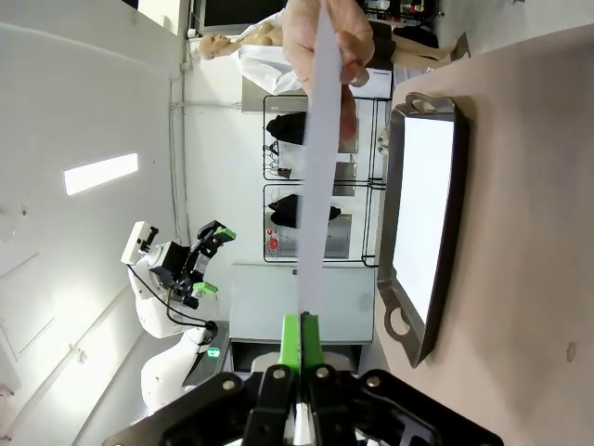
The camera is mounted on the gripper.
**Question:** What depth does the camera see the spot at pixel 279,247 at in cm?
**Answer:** 414.7

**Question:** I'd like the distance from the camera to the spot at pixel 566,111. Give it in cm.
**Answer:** 15.2

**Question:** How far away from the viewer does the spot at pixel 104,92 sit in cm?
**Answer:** 226.7

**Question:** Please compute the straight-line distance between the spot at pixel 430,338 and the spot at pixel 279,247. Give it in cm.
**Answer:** 377.0

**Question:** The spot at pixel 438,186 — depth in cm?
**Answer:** 37.9

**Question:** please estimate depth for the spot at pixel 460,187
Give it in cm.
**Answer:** 31.9

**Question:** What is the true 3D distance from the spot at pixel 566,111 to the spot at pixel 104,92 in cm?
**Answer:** 288.7

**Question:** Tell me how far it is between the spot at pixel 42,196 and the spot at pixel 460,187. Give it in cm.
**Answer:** 231.9

